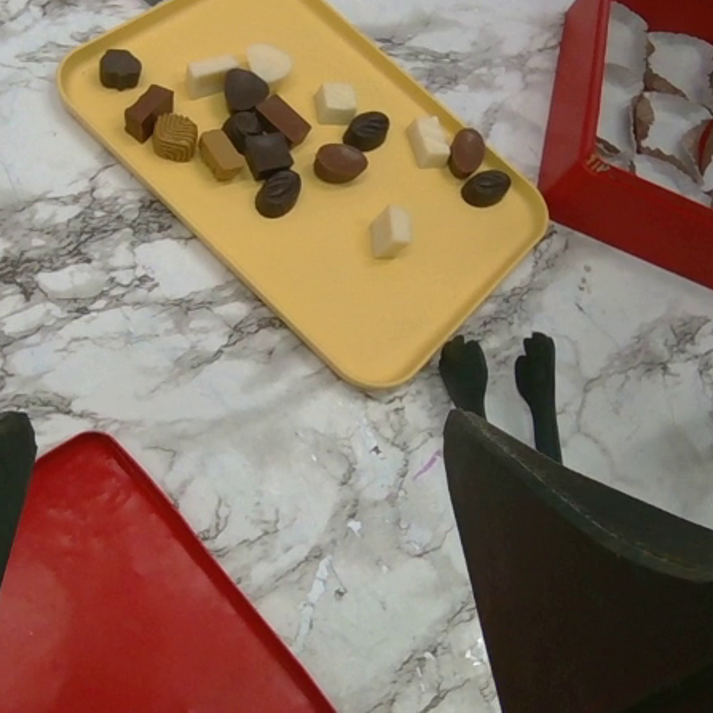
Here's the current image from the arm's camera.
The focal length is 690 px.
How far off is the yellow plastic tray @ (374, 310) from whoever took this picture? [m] In this image, the depth of the yellow plastic tray @ (374, 310) is roughly 0.44 m.
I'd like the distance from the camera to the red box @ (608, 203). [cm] The red box @ (608, 203) sits 48 cm from the camera.
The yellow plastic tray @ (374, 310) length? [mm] The span of the yellow plastic tray @ (374, 310) along its longest direction is 312 mm.
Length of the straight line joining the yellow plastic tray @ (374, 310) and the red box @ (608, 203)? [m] Taking depth into account, the yellow plastic tray @ (374, 310) and the red box @ (608, 203) are 0.19 m apart.
